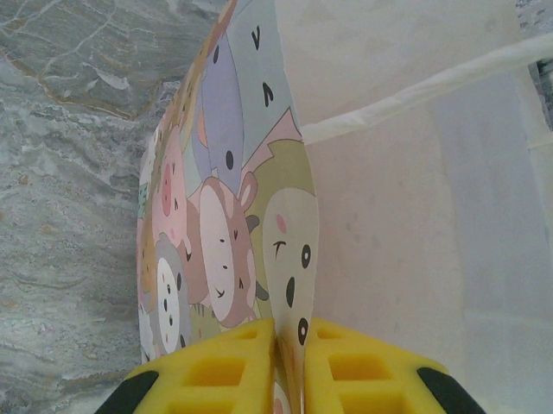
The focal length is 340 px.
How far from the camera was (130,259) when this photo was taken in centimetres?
30.8

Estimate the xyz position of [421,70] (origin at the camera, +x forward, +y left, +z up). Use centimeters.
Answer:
(22.0, -9.2, 9.0)

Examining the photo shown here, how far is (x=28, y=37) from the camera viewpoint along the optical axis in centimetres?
30.0

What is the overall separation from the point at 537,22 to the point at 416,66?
53.8 centimetres

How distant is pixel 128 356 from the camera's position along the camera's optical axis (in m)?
0.29

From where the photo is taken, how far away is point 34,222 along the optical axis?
11.05 inches

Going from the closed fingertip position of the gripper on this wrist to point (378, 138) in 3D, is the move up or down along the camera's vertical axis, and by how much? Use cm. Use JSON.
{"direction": "up", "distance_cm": 8.0}

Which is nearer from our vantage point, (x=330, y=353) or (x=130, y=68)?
(x=330, y=353)

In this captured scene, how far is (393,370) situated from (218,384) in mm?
35

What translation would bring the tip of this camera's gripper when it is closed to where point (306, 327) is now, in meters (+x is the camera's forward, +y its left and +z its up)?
(-0.014, -0.005, 0.007)

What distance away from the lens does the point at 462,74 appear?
0.22 m

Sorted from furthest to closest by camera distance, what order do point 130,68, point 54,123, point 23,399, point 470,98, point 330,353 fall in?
1. point 130,68
2. point 54,123
3. point 23,399
4. point 470,98
5. point 330,353

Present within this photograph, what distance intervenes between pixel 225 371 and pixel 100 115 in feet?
1.04

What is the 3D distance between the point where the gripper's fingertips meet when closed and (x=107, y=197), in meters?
0.27

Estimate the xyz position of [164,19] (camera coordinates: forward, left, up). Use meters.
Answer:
(0.357, 0.123, 0.200)

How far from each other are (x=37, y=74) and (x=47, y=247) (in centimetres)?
15.5

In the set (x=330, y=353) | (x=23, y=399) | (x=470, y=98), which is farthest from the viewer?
(x=23, y=399)

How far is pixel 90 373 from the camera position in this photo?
0.922ft

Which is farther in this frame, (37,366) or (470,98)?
(37,366)

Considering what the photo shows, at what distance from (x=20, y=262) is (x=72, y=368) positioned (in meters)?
0.10

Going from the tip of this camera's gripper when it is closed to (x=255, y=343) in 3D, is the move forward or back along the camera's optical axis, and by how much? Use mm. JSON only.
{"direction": "back", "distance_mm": 19}

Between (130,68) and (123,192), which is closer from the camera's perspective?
(123,192)

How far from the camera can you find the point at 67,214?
29.2 cm

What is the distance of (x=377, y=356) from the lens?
68mm

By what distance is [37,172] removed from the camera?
0.29m

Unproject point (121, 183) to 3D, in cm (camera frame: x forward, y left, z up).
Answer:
(31.5, 14.8, 2.3)

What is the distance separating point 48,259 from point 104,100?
0.500 ft
